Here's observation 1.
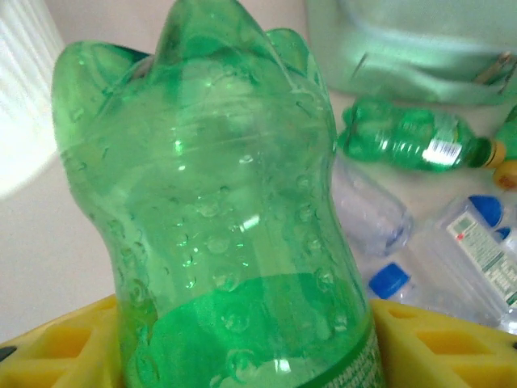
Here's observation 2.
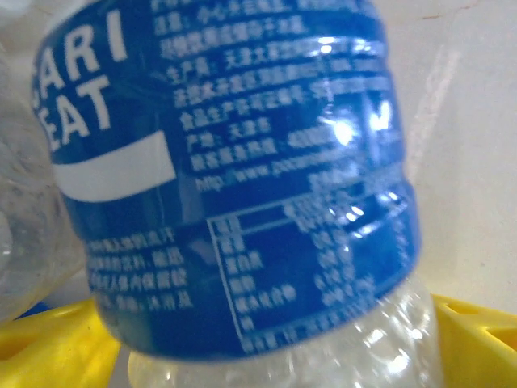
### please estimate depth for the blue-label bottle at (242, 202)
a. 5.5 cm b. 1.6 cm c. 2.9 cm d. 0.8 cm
a

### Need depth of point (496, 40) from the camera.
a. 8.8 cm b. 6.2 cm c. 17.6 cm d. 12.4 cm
a

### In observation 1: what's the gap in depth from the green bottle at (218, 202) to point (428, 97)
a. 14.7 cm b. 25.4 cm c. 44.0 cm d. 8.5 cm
b

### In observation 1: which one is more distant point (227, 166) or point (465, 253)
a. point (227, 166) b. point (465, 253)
b

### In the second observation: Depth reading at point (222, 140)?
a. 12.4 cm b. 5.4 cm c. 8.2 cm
b

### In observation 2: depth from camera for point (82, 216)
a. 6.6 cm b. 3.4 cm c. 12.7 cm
a

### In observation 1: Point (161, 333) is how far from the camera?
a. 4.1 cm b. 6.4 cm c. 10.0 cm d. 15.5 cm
b

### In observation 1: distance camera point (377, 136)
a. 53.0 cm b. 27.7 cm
b

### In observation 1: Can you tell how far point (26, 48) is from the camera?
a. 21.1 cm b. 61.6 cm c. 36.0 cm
a

